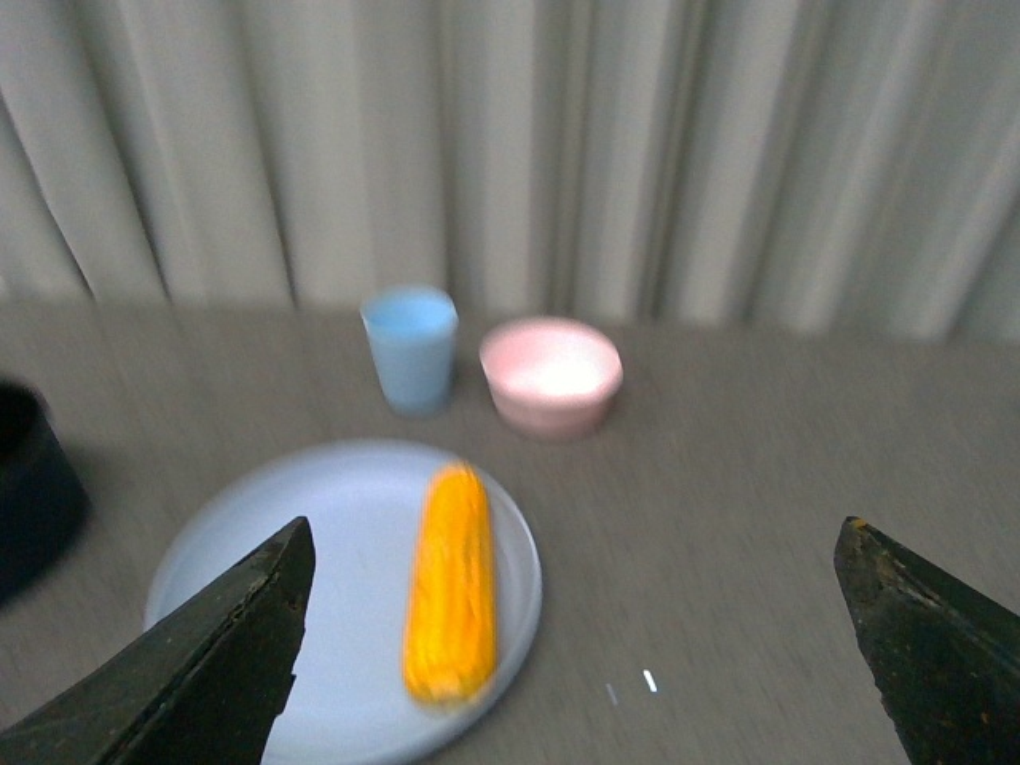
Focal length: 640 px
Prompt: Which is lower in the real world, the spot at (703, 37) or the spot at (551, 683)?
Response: the spot at (551, 683)

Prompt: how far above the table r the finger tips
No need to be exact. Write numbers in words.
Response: twenty-six centimetres

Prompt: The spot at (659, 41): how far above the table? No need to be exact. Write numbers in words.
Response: twenty-seven centimetres

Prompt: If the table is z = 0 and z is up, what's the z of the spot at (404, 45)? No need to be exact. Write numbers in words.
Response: twenty-six centimetres

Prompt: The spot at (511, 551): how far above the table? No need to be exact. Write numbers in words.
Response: two centimetres

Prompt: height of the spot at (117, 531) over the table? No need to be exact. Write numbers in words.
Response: zero centimetres

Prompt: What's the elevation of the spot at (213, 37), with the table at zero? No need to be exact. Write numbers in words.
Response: twenty-seven centimetres

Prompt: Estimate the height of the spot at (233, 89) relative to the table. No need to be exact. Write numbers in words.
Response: twenty-three centimetres

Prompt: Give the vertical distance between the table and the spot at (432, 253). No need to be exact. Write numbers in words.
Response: seven centimetres

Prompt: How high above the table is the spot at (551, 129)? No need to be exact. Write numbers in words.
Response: nineteen centimetres

